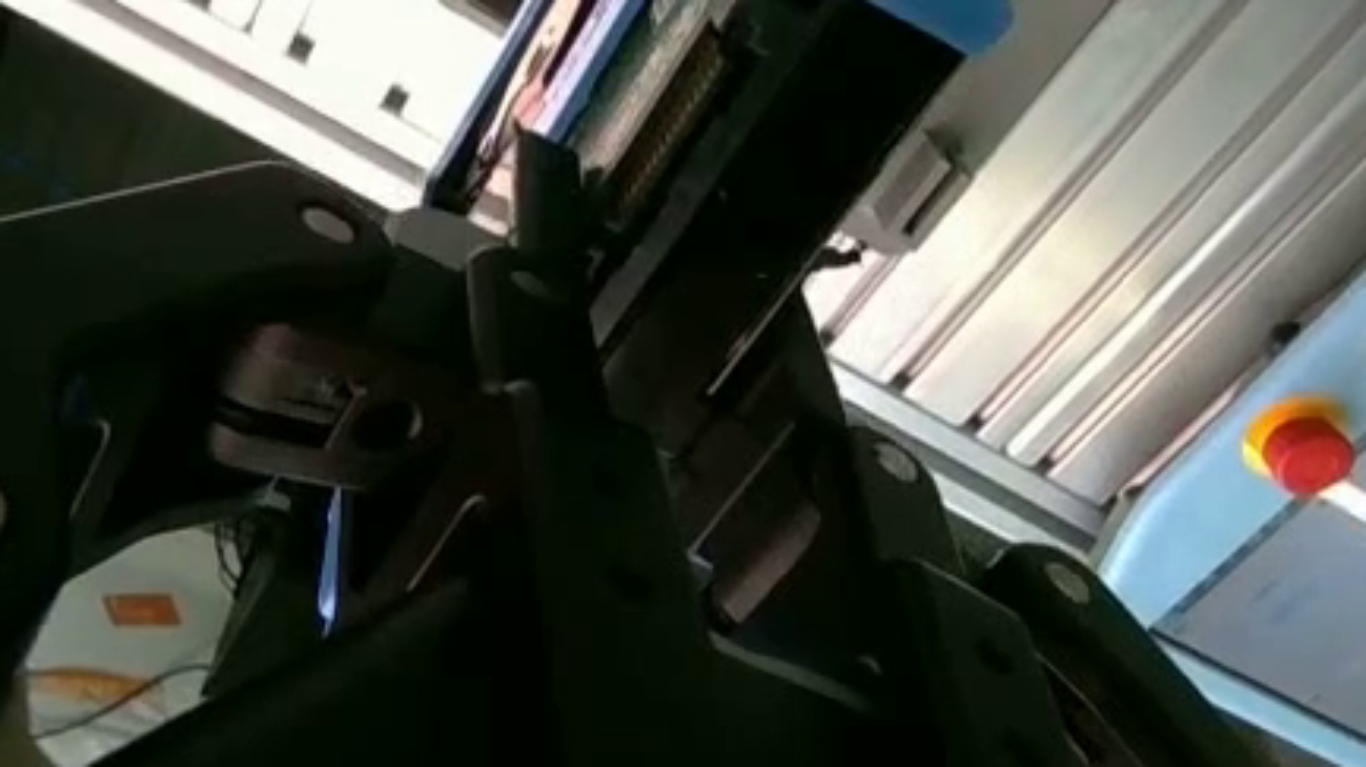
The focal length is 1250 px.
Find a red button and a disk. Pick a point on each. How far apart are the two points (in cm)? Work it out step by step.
Red button: at (1307, 452), depth: about 46.1 cm
Disk: at (670, 26), depth: about 15.2 cm
Offset in the image plane: about 28.0 cm
Depth offset = 46.1 - 15.2 = 30.9 cm
Distance = sqrt(offset in the image plane^2 + depth offset^2) = sqrt(28.0^2 + 30.9^2) = 41.7 cm
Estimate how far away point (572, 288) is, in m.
0.121
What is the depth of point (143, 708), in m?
1.616
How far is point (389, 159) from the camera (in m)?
0.488
